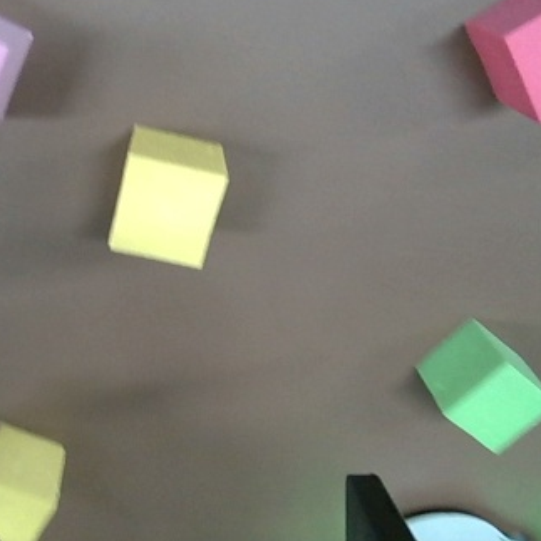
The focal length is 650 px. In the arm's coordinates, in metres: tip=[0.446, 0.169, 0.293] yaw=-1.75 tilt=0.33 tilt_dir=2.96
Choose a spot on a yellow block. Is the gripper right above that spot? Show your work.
Yellow block: at (175, 178)
Going straight down, the gripper lands at: (176, 175)
Offset right in the picture: about -0.001 m
Offset up in the picture: about -0.002 m
Picture right, in the arm's axes = (cos(yaw), sin(yaw)) = (cos(-1.75), sin(-1.75)) = (-0.178, -0.984)
Picture up, in the arm's axes = (-sin(yaw), cos(yaw)) = (0.984, -0.178)
Move = offset right * picture right + offset up * picture up = -0.001 * (-0.178, -0.984) + (-0.002) * (0.984, -0.178) = (-0.002, 0.001) m
Goal = tip + move = (0.446, 0.169) + (-0.002, 0.001) = (0.444, 0.170) m
Length of the move = sqrt((-0.002)^2 + 0.001^2) = 0.002 m
Lined up (within 0.02 m)? 0.002 < 0.02, so yes
